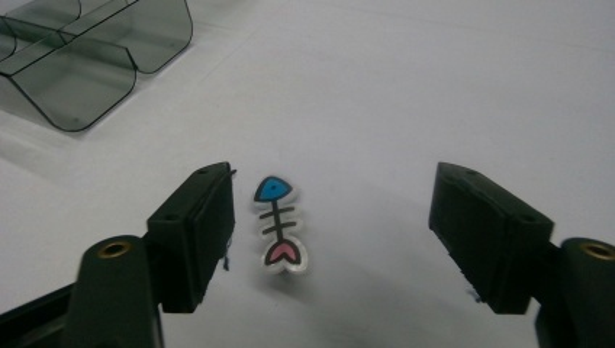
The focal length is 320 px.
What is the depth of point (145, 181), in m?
0.155
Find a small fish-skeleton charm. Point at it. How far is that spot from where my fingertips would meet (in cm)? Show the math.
Where the fingertips would meet: pixel (331, 192), depth ≈ 11.2 cm
Small fish-skeleton charm: pixel (285, 257), depth ≈ 12.3 cm
Ahead = object depth - fingertip depth = 12.3 - 11.2 = 1.1 cm
Right of the fingertips ≈ -1.7 cm
Down from the fingertips ≈ 2.6 cm
Distance = √(ahead² + right² + down²) = √(1.1² + (-1.7)² + 2.6²) = 3.3 cm
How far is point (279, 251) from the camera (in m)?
0.124
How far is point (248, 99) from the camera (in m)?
0.192
